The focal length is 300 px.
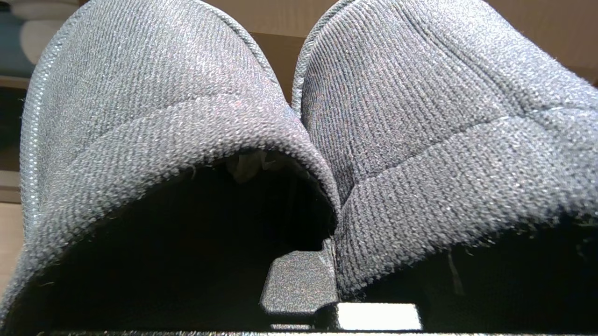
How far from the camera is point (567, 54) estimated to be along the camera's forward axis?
0.656m
